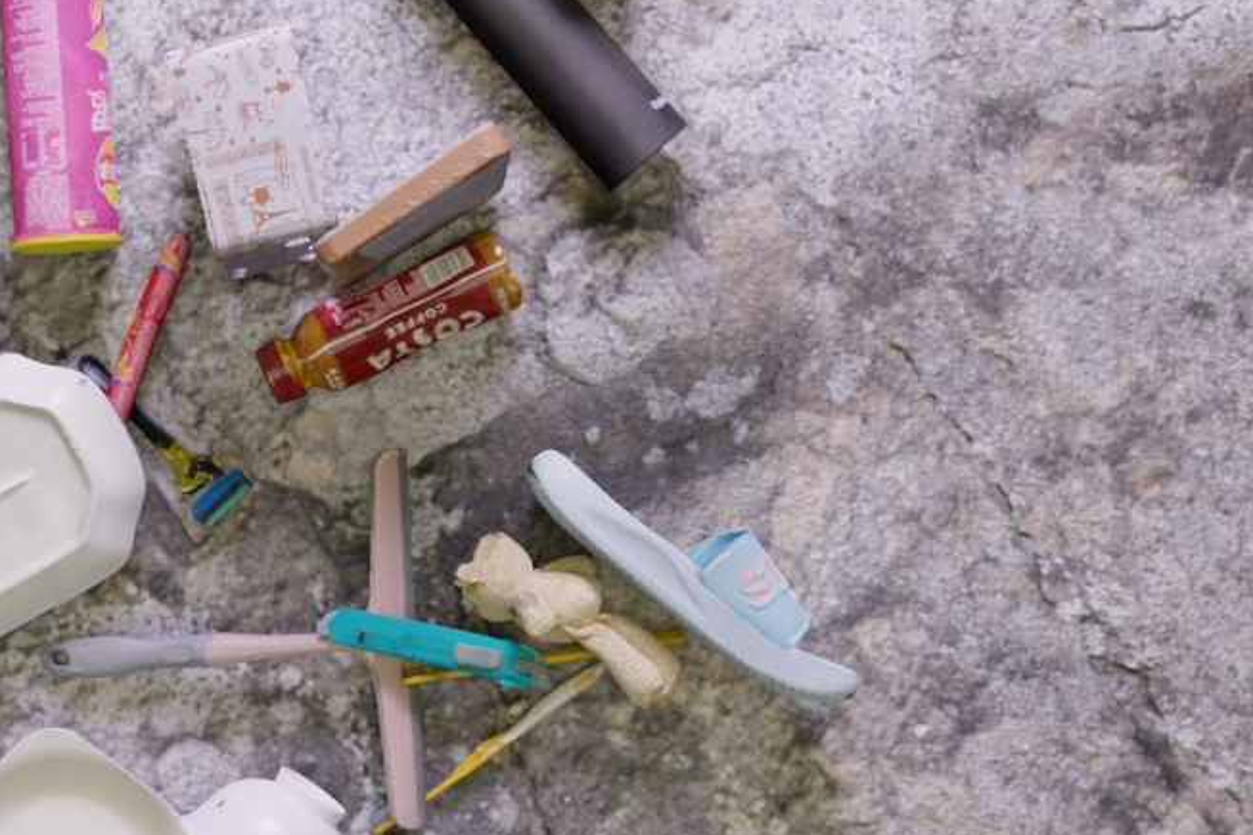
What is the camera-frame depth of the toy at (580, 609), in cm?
112.6
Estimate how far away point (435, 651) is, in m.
1.119
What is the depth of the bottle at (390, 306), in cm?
114.5
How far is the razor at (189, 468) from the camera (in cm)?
115.5
